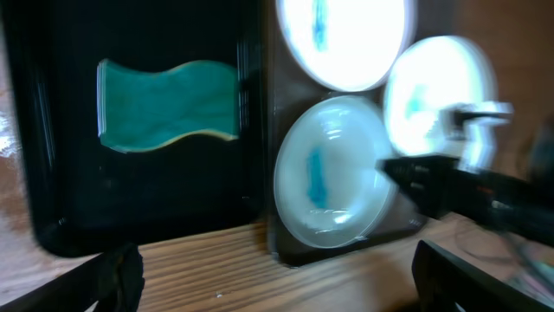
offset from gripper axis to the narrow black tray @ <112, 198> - left by 14.9 cm; down by 7.3 cm
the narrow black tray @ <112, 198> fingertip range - 21.7 cm
